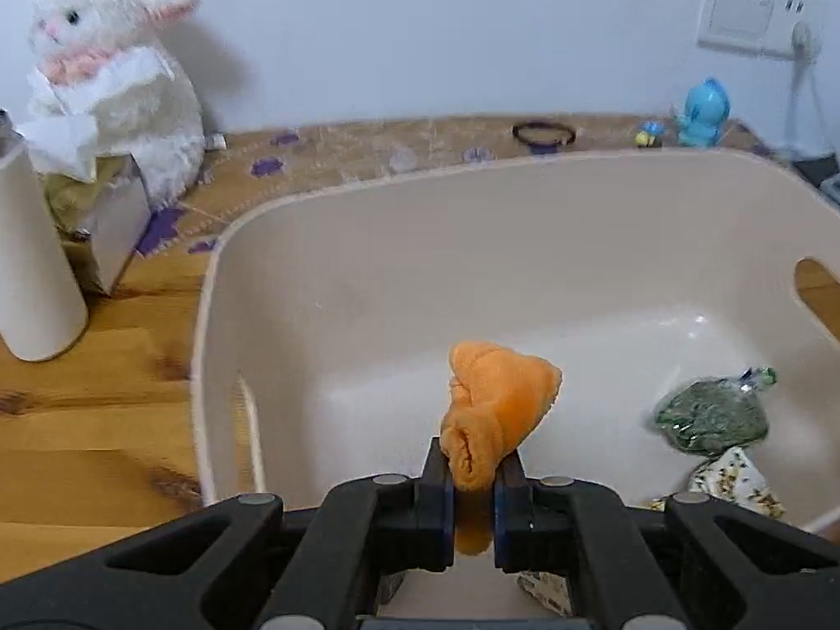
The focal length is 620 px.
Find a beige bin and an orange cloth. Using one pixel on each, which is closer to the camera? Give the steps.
Beige bin: at (646, 274), depth ≈ 34.7 cm
Orange cloth: at (503, 393), depth ≈ 13.8 cm
Comparison: 13.8 < 34.7
Closer to the camera: orange cloth
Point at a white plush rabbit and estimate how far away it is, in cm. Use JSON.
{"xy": [108, 90], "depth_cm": 36.6}
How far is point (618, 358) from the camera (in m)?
0.342
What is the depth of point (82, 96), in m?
0.362
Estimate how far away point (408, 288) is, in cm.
29.9
